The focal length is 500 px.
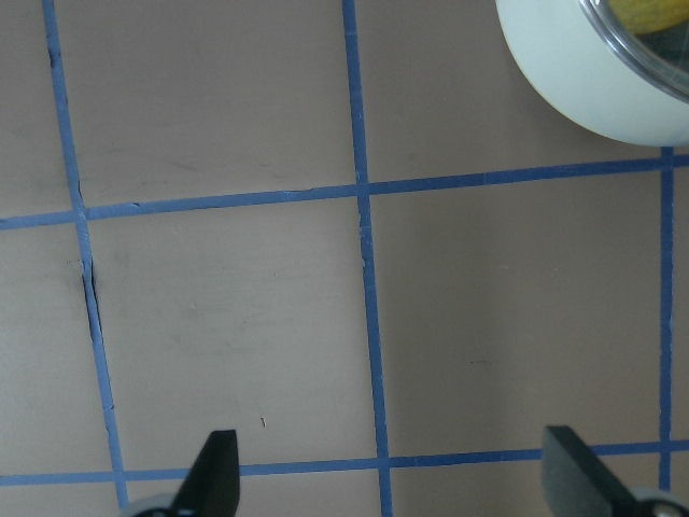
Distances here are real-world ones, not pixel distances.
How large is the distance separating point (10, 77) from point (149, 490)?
1.234 feet

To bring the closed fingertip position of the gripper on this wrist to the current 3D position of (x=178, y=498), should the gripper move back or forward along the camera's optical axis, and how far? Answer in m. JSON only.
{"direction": "back", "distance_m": 0.049}

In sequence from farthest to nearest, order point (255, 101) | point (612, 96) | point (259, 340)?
point (259, 340) > point (255, 101) > point (612, 96)

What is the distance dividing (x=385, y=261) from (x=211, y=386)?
18.8 cm

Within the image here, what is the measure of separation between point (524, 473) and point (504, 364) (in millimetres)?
100

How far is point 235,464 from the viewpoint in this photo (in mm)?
141

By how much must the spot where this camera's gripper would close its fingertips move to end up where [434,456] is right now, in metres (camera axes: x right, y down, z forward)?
(0.062, 0.114, 0.273)

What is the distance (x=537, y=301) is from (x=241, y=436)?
0.28 metres

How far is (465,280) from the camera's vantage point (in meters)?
0.41

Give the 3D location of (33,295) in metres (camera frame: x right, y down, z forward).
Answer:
(-0.274, 0.033, 0.432)

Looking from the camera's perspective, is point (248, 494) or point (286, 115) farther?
point (248, 494)

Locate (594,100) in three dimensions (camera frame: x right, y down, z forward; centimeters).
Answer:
(15.7, -10.0, 31.8)

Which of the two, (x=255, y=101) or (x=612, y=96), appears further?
(x=255, y=101)

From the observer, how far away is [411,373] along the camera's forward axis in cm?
42.4

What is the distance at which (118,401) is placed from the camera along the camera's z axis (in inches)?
17.38

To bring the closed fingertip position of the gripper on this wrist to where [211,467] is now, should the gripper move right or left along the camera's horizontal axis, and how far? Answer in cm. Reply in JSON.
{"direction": "left", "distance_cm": 4.6}

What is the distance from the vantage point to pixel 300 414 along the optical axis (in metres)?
0.43

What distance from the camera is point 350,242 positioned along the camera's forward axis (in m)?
0.41

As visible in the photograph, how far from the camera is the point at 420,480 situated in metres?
0.44

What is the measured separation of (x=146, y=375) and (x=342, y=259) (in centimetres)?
20.2

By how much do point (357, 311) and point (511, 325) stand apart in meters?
0.13

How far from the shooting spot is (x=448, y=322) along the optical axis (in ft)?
1.37

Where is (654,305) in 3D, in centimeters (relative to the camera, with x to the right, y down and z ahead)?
(24.9, 3.9, 40.6)

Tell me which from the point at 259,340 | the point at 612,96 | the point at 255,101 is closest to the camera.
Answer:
the point at 612,96

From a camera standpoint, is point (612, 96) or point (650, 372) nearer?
point (612, 96)

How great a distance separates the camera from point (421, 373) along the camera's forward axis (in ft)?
1.39

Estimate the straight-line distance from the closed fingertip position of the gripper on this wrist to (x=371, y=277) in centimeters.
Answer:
25.7
